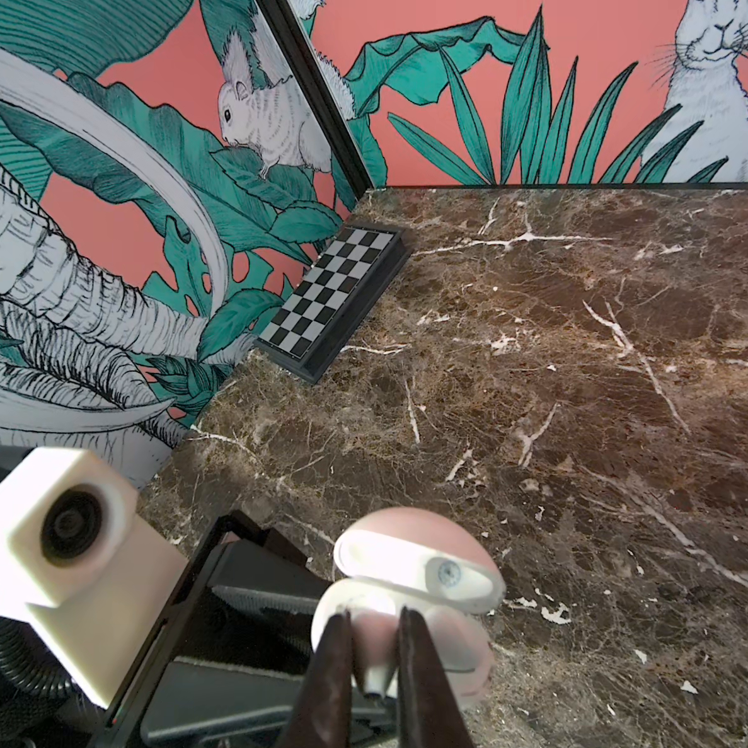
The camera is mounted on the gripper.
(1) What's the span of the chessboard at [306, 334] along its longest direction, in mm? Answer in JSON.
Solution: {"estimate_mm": 250}
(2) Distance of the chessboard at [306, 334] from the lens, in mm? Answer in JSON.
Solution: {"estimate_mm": 593}
